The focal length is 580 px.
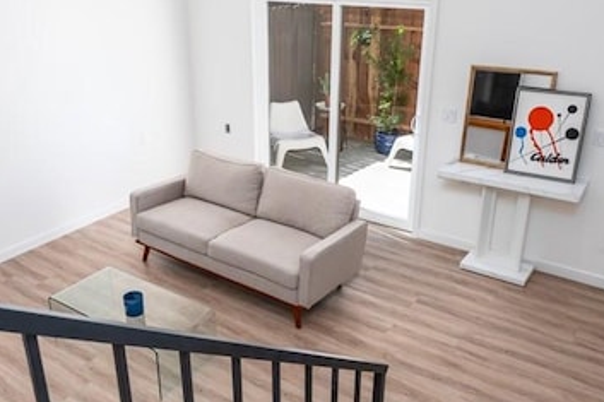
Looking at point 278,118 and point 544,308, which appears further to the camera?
point 278,118

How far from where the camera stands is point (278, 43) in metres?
5.56

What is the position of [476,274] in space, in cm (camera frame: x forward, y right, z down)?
(454, 134, 57)

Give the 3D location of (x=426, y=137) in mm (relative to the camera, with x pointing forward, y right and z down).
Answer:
(4810, 1023, -523)

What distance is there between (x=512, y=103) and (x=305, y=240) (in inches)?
72.4

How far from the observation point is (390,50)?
497 cm

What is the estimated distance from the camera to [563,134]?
4.17 meters

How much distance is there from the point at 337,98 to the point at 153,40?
1.85 m

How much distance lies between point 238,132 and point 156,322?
2849 millimetres

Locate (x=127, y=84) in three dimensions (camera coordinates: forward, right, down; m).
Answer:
(5.27, -1.63, -1.08)

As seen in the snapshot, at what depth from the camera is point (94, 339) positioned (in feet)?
2.49

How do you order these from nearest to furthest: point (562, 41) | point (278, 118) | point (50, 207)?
point (562, 41)
point (50, 207)
point (278, 118)

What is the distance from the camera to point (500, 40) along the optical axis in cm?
427

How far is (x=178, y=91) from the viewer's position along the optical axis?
19.3 feet

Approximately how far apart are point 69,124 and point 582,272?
4280mm

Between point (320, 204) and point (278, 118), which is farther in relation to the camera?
point (278, 118)

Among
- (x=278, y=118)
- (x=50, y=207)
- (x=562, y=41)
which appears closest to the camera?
(x=562, y=41)

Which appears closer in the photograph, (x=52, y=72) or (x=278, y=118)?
(x=52, y=72)

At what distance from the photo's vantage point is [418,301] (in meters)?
4.16

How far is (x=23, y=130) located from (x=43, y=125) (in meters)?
0.19

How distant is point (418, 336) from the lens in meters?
3.79

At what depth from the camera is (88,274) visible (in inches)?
172

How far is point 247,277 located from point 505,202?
210 centimetres
